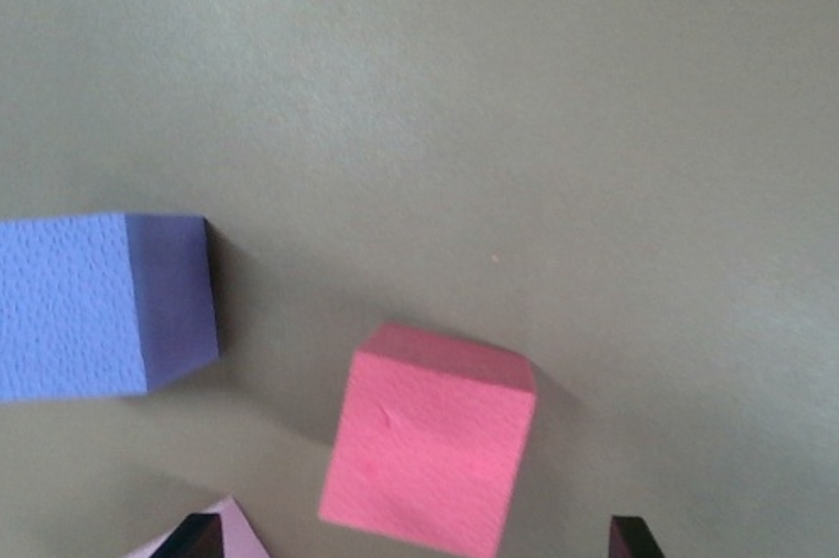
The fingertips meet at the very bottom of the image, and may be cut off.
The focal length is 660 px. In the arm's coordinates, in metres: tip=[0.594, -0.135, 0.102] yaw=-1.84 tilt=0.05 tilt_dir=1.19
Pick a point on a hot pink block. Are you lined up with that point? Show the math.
Hot pink block: at (438, 408)
Spot straight below the gripper: (434, 481)
Gap right in the image ≈ 0.003 m
Gap up in the image ≈ 0.025 m
Image right, in the arm's axes = (cos(yaw), sin(yaw)) = (cos(-1.84), sin(-1.84)) = (-0.266, -0.964)
Image up, in the arm's axes = (-sin(yaw), cos(yaw)) = (0.964, -0.266)
Move = gap right · image right + gap up · image up = 0.003 · (-0.266, -0.964) + 0.025 · (0.964, -0.266) = (0.023, -0.010) m
Goal = tip + move = (0.594, -0.135) + (0.023, -0.010) = (0.617, -0.145) m
Length of the move = √(0.023² + (-0.010)²) = 0.025 m
Lined up (within 0.02 m)? 0.025 ≥ 0.02, so no
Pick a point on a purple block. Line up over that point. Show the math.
Purple block: at (85, 305)
Spot straight below the gripper: (434, 481)
Gap right in the image ≈ -0.115 m
Gap up in the image ≈ 0.060 m
Image right, in the arm's axes = (cos(yaw), sin(yaw)) = (cos(-1.84), sin(-1.84)) = (-0.266, -0.964)
Image up, in the arm's axes = (-sin(yaw), cos(yaw)) = (0.964, -0.266)
Move = gap right · image right + gap up · image up = -0.115 · (-0.266, -0.964) + 0.060 · (0.964, -0.266) = (0.088, 0.095) m
Goal = tip + move = (0.594, -0.135) + (0.088, 0.095) = (0.682, -0.040) m
Length of the move = √(0.088² + 0.095²) = 0.129 m
Already lined up (within 0.02 m)? 0.129 ≥ 0.02, so no
